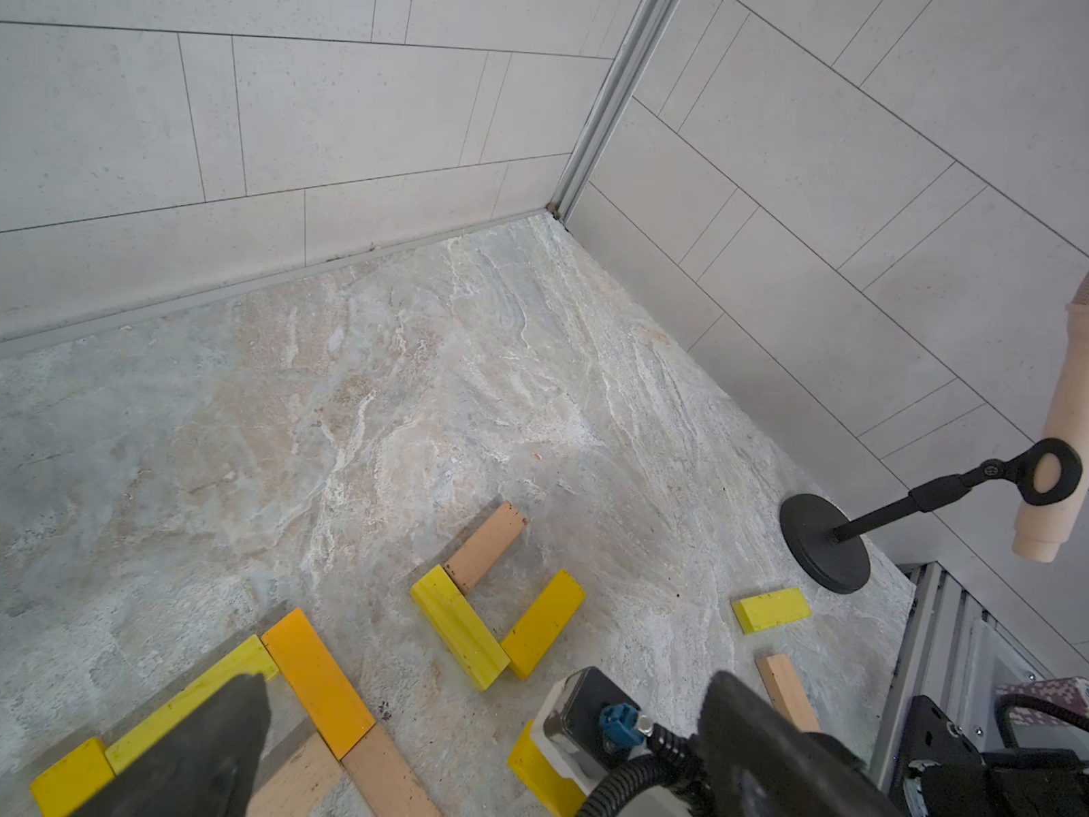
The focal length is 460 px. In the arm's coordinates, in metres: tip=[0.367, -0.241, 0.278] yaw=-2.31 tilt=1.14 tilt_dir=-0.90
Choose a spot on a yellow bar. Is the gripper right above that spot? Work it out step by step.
Yellow bar: pixel (332, 702)
Going straight down, the gripper lands at: (356, 760)
Offset right in the picture ≈ -0.021 m
Offset up in the picture ≈ 0.029 m
Picture right, in the arm's axes = (cos(yaw), sin(yaw)) = (cos(-2.31), sin(-2.31)) = (-0.674, -0.739)
Picture up, in the arm's axes = (-sin(yaw), cos(yaw)) = (0.739, -0.674)
Move = offset right * picture right + offset up * picture up = -0.021 * (-0.674, -0.739) + 0.029 * (0.739, -0.674) = (0.036, -0.004) m
New position = tip + move = (0.367, -0.241) + (0.036, -0.004) = (0.403, -0.245) m
Distance to move = sqrt(0.036^2 + (-0.004)^2) = 0.036 m
Lined up (within 0.02 m)? 0.036 >= 0.02, so no
